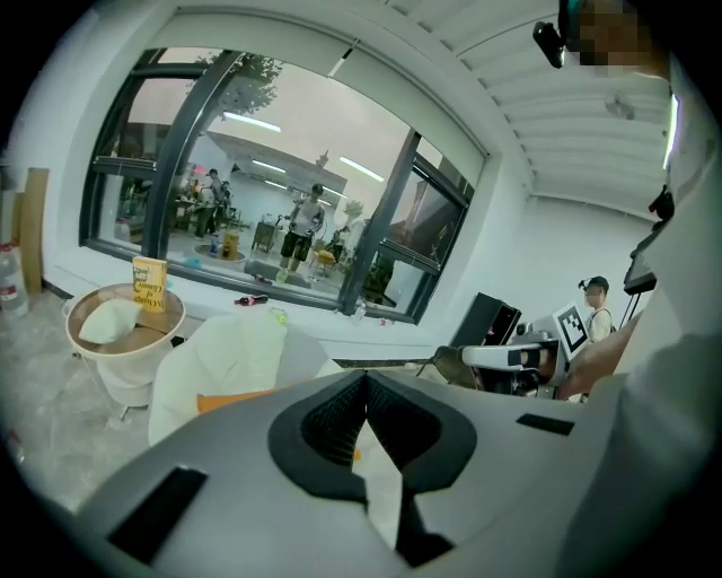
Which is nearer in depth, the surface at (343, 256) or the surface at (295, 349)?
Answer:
The surface at (295, 349)
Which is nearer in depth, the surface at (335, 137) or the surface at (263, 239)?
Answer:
The surface at (335, 137)
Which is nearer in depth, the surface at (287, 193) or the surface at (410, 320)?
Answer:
The surface at (287, 193)
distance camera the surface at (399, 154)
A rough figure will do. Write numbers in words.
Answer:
One hundred twenty-four centimetres
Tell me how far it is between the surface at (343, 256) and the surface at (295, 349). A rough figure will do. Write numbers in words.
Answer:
Ninety-eight centimetres
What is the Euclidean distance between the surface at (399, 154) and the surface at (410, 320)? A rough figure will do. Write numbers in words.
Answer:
One hundred seventy centimetres
